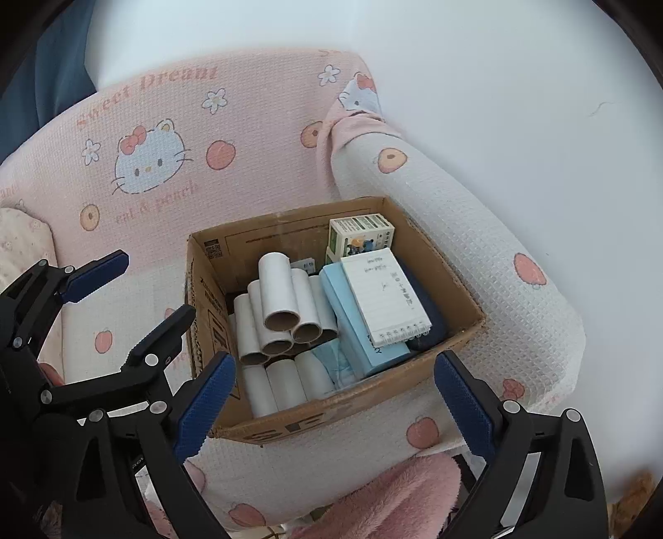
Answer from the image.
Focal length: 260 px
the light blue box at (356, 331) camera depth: 27.3 cm.
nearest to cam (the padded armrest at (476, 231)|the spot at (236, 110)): The padded armrest at (476, 231).
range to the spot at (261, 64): 37.3 cm.
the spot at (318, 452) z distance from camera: 29.6 cm.
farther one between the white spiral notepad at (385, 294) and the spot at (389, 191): The spot at (389, 191).
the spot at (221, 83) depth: 36.5 cm.
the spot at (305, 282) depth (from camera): 33.3 cm.
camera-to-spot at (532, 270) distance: 22.6 cm.
